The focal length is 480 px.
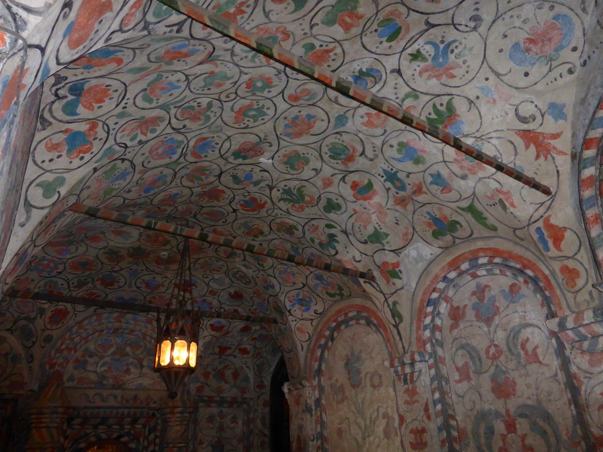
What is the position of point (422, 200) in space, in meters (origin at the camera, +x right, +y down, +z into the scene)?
(1.34, -0.28, 5.34)

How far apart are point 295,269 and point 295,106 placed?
326 centimetres

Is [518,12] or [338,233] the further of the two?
[338,233]

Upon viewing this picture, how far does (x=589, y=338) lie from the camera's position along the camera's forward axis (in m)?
4.10

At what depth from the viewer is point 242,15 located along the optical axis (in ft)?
11.7

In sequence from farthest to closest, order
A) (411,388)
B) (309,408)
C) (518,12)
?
(309,408), (411,388), (518,12)

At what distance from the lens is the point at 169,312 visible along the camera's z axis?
228 inches

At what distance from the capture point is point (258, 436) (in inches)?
356

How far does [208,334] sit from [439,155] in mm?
5802

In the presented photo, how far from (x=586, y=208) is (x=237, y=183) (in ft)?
12.3

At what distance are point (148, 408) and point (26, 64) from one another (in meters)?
7.56

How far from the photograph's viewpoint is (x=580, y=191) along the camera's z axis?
13.6 feet

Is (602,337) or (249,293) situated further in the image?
(249,293)

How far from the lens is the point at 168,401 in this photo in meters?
8.45

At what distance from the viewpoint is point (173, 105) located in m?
4.35

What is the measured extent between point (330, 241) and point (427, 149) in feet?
7.29

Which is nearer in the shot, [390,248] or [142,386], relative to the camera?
[390,248]

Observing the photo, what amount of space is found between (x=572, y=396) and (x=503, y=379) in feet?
2.34

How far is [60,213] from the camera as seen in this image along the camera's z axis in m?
4.51

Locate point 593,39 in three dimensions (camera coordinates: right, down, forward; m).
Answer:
(2.22, -1.42, 3.65)

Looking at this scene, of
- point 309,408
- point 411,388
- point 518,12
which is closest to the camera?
point 518,12

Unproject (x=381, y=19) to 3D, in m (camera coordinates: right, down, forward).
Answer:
(0.65, -1.66, 3.87)

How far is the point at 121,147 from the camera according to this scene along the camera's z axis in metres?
4.48
